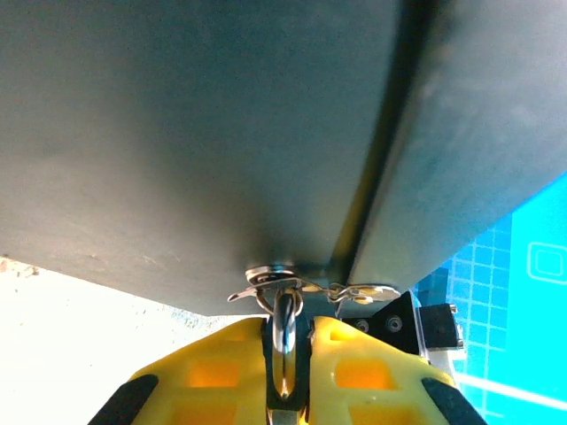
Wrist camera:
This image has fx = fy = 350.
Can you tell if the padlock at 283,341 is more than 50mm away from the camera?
yes

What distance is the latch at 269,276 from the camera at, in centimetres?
That's 8.0cm.

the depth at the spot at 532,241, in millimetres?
It's about 683mm away.

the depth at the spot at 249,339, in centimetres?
Depth: 7.7cm.

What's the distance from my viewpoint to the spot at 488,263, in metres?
Depth: 0.681m.

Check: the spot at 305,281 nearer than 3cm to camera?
no

